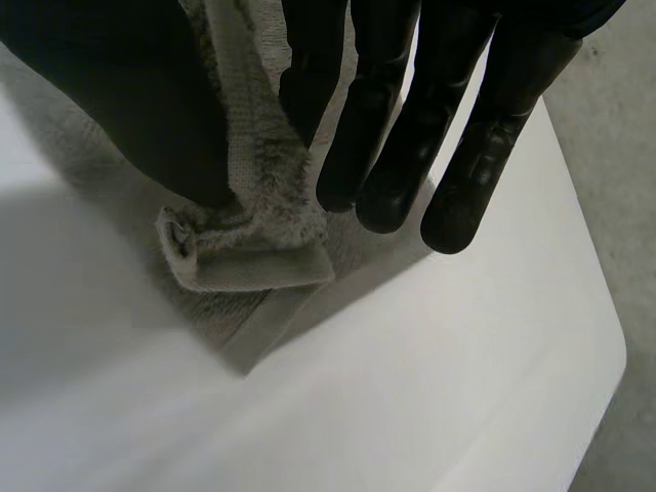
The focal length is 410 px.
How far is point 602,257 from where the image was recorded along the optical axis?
60.7cm

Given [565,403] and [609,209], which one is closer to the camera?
[565,403]

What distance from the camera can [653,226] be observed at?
0.552m

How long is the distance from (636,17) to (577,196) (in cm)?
23.7

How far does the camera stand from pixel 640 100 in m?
0.529

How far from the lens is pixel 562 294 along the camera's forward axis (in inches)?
20.61

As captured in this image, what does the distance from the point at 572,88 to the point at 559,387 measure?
16.45 inches

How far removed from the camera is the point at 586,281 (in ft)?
1.895

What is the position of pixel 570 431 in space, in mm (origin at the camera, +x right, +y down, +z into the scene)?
(277, 212, 450)

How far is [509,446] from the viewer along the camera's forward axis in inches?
14.59

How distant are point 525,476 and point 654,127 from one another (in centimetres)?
46.9

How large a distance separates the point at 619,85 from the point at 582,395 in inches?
16.13

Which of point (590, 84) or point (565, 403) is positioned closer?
point (565, 403)

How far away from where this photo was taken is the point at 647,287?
57.5cm

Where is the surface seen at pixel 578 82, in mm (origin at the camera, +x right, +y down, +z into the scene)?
(363, -229, 571)

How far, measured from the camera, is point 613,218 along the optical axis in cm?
58.3

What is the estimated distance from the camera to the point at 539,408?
414 mm

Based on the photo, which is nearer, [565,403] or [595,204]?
[565,403]

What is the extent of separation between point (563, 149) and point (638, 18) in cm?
17.6

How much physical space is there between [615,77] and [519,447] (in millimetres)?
493

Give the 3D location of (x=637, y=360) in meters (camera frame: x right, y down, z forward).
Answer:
(0.474, 0.178, 0.606)
